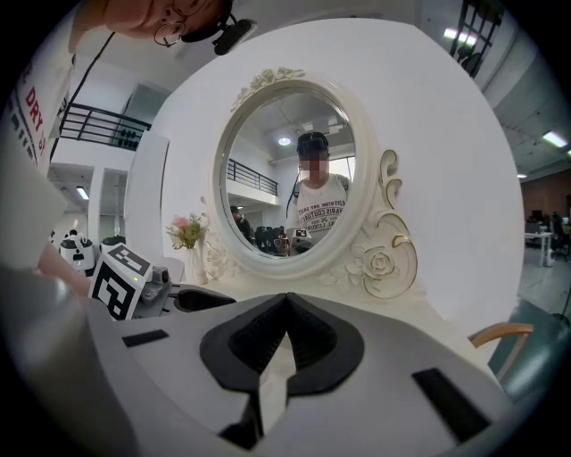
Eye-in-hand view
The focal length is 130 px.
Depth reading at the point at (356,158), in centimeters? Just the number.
25.0
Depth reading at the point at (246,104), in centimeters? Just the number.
40.0
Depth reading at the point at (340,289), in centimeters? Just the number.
28.0
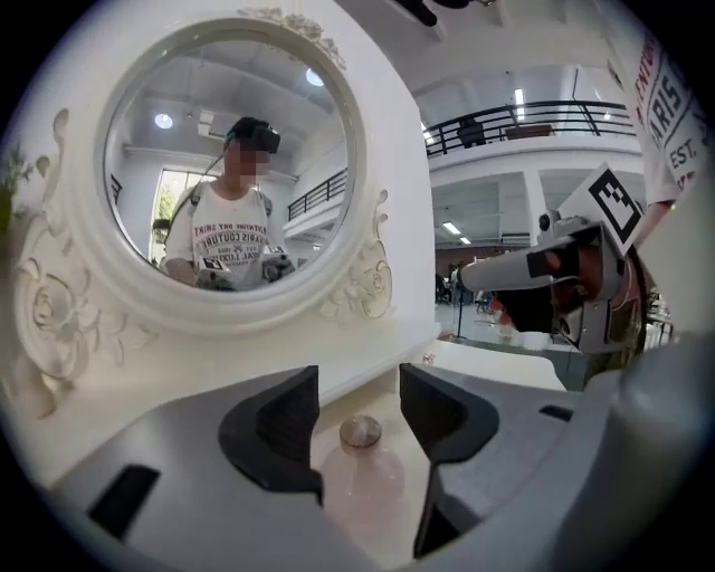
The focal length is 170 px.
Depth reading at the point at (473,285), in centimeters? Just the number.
13.3
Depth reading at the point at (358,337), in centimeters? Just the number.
34.9
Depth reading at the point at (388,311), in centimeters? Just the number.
42.8
